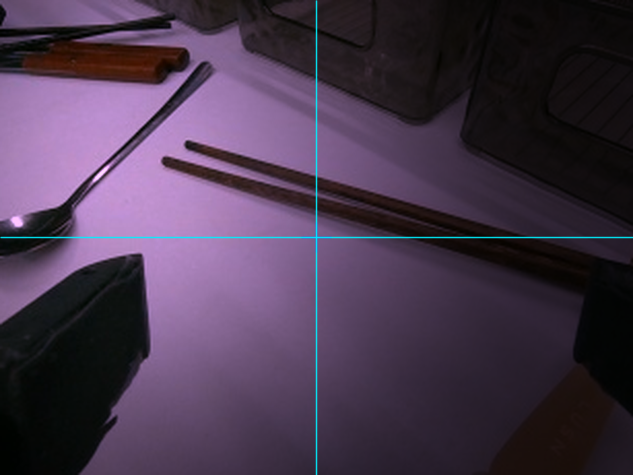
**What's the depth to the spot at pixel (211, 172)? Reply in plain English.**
The camera depth at the spot at pixel (211, 172) is 21.5 cm.

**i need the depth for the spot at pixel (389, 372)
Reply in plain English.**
The depth of the spot at pixel (389, 372) is 14.6 cm.

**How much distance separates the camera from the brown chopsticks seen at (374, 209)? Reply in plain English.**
The camera sees the brown chopsticks seen at (374, 209) at a depth of 19.7 cm.

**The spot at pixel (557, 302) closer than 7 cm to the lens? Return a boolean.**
false

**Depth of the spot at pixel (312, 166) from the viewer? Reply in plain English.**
Measured from the camera, the spot at pixel (312, 166) is 21.7 cm away.

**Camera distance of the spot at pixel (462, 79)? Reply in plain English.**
The spot at pixel (462, 79) sits 24.0 cm from the camera.

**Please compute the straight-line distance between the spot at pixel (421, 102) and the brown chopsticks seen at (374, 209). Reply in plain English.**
The distance of the spot at pixel (421, 102) from the brown chopsticks seen at (374, 209) is about 7.0 cm.

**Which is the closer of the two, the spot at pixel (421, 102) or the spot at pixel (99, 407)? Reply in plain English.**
In the depth comparison of the spot at pixel (421, 102) and the spot at pixel (99, 407), the closer one is the spot at pixel (99, 407).

